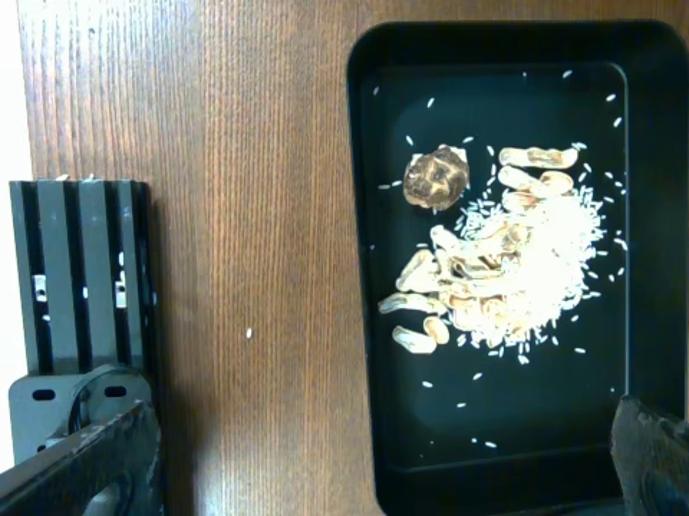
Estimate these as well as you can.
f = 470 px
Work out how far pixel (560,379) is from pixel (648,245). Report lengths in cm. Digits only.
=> 10.1
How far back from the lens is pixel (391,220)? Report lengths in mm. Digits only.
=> 275
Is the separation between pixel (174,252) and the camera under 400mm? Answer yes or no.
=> Yes
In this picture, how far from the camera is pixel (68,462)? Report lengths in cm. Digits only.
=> 7.3
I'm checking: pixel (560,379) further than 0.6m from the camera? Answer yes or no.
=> No
